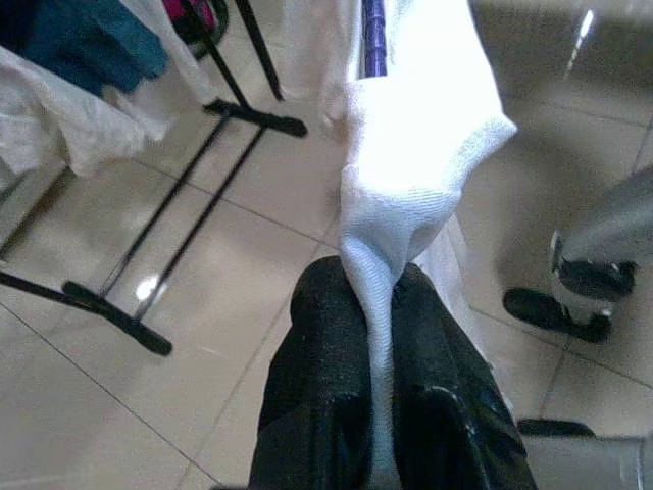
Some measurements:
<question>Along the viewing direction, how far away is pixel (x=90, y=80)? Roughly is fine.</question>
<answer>Roughly 70 centimetres</answer>
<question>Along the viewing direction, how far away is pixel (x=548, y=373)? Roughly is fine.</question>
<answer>Roughly 77 centimetres</answer>
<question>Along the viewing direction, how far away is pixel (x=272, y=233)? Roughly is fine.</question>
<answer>Roughly 98 centimetres</answer>
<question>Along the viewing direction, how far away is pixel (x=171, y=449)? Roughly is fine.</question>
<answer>Roughly 86 centimetres</answer>
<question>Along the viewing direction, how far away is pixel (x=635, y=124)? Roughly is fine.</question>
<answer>Roughly 91 centimetres</answer>
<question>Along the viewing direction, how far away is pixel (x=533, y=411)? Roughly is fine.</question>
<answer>Roughly 75 centimetres</answer>
